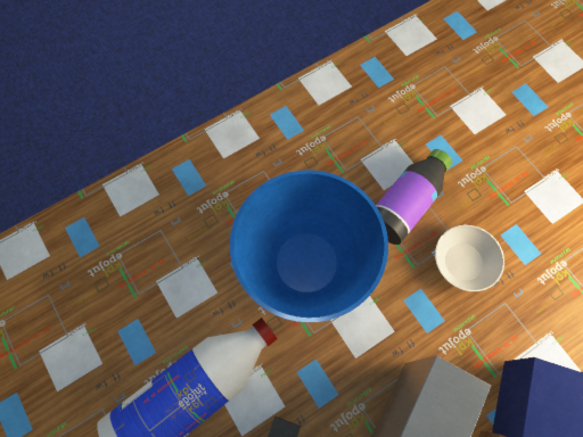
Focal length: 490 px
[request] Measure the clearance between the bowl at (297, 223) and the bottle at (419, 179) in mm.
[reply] 20
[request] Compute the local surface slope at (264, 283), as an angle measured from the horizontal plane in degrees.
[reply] 59
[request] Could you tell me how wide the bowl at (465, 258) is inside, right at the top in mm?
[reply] 79
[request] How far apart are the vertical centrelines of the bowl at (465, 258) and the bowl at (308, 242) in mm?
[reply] 195
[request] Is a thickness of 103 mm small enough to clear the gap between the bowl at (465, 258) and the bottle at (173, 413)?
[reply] yes
